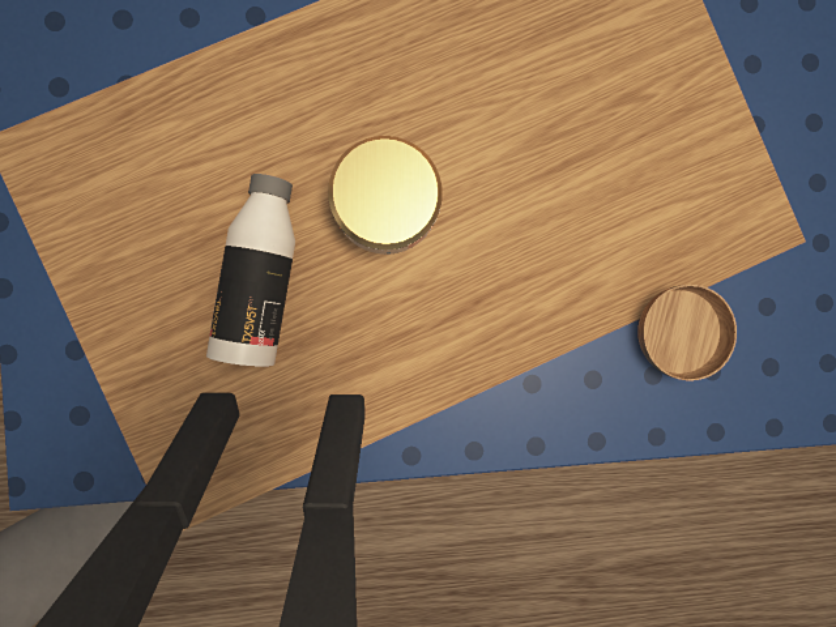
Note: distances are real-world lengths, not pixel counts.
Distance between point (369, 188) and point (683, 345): 28.8 centimetres
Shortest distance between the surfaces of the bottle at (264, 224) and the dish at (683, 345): 28.1 centimetres
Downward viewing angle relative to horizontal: 87°
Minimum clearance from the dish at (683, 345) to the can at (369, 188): 18.5 centimetres
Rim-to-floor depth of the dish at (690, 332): 1.4 centimetres
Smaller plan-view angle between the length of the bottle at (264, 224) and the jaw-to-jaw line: 81°
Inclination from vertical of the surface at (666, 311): 90°
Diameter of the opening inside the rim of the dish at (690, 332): 7.5 centimetres
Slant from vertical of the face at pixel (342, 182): 90°
